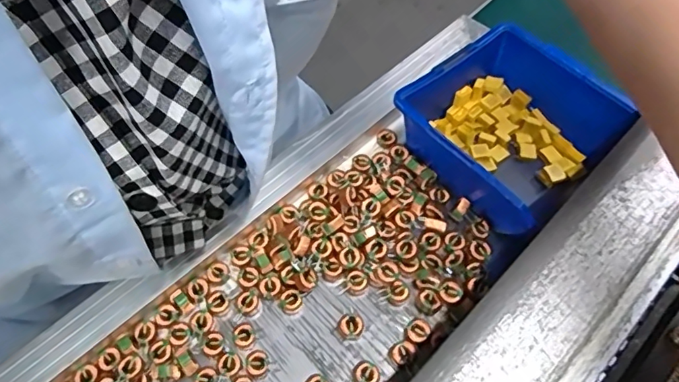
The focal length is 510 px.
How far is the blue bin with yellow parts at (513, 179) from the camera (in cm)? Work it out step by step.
Edge pixels: (638, 112), (490, 281)
True size ~ 15.9 cm
Size in pixels = sqrt((638 - 490)**2 + (281 - 112)**2) = 225 px
Depth = focal length * true size / size in pixels = 510 * 15.9 / 225 = 36.0 cm
